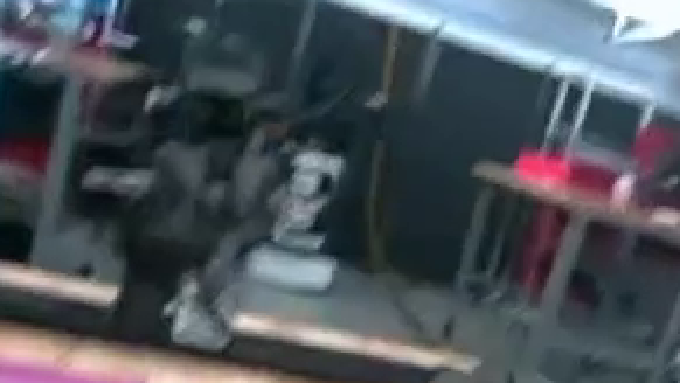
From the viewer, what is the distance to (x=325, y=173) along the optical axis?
597 millimetres

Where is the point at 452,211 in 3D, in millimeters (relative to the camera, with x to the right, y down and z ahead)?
(731, 134, 4865)

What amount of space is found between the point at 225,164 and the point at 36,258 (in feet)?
7.143

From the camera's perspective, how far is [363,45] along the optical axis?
4.806 m

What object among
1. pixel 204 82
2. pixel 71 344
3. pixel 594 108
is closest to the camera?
pixel 204 82

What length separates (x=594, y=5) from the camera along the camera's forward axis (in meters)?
4.784

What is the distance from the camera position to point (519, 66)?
4794 mm

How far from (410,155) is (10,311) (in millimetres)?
4249

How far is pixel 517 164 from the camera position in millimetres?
3767

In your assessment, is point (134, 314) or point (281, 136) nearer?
point (281, 136)

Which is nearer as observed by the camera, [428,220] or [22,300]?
[22,300]

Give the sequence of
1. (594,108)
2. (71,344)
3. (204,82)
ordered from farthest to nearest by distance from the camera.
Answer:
(594,108)
(71,344)
(204,82)

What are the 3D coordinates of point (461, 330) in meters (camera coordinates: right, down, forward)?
(0.690, 0.788, 4.183)

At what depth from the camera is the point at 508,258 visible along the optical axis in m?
4.437

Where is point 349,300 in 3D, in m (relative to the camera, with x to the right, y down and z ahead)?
(0.060, 0.633, 4.348)

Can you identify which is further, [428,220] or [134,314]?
[428,220]

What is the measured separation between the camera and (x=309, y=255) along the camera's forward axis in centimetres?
454.6

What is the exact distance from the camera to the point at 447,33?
188.52 inches

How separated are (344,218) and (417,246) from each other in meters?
0.504

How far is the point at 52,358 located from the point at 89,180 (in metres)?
0.200

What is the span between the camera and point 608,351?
3.184 meters

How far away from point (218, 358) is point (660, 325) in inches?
122.22
